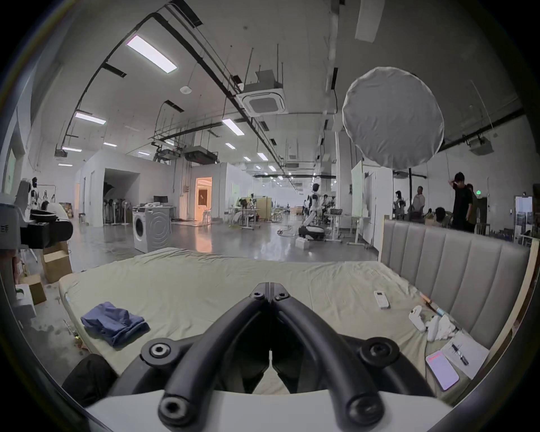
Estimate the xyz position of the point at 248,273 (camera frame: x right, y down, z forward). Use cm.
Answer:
(-13.3, 35.5, 94.6)

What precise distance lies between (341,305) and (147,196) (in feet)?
26.06

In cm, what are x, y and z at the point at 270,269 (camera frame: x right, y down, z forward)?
(0.5, 35.3, 101.2)

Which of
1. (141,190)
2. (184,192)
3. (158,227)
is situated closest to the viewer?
(158,227)

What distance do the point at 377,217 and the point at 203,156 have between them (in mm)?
7199

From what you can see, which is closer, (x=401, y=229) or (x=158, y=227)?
(x=401, y=229)

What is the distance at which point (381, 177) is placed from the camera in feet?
8.74

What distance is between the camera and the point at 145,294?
0.54m

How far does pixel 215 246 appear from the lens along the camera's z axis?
3412 millimetres

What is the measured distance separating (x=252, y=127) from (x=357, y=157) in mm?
4185

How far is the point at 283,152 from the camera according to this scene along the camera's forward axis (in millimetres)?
8124

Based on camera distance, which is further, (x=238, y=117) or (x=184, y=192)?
(x=184, y=192)

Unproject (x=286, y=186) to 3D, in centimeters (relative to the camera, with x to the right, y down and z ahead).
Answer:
(78.3, -147.4, 771.1)

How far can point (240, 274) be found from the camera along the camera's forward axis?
3.036 feet

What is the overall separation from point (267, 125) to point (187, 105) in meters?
3.93

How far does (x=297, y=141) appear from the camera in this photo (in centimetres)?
787.1

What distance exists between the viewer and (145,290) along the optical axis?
577mm

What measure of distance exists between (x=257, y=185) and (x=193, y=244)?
202.41 inches

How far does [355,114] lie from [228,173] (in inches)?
276.08

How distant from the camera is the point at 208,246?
334.6 cm

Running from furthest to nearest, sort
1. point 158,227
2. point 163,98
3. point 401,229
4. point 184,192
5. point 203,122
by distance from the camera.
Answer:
point 184,192, point 203,122, point 163,98, point 158,227, point 401,229

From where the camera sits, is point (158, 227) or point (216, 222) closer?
point (158, 227)

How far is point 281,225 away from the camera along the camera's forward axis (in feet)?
21.80
